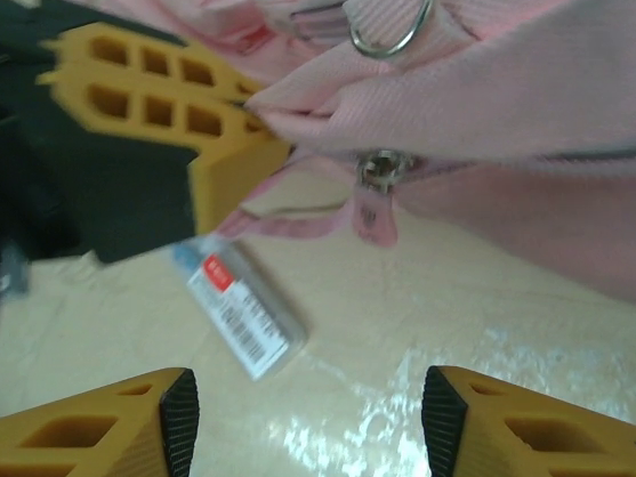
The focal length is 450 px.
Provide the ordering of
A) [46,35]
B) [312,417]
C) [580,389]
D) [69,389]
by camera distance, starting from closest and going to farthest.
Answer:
[46,35], [580,389], [312,417], [69,389]

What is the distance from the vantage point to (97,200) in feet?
0.37

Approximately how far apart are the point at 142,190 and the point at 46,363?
317 mm

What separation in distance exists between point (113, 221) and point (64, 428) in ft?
0.21

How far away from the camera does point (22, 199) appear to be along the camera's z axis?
0.11 meters

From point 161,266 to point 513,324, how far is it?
0.751 feet

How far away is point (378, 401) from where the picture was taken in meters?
0.25

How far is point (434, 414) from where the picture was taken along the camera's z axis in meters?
0.09

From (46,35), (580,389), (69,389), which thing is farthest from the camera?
(69,389)

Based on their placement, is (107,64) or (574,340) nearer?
(107,64)

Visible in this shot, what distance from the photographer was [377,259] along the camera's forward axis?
255mm

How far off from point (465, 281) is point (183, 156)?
0.17 meters

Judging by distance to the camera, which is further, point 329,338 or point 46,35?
point 329,338

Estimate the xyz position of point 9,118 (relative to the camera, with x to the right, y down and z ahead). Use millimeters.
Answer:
(-68, -27, 96)

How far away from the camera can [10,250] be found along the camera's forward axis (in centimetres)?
12.5

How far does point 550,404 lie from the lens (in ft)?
0.25

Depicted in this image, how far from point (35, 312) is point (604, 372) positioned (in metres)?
0.40

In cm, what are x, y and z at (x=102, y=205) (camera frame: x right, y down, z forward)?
(-5.6, -0.9, 11.5)

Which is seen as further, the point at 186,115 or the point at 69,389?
the point at 69,389

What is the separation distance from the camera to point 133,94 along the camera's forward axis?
112 millimetres

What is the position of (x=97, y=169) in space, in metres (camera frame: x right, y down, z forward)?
(-0.052, -0.016, 0.104)

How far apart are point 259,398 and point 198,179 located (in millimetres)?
197

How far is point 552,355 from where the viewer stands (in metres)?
0.22
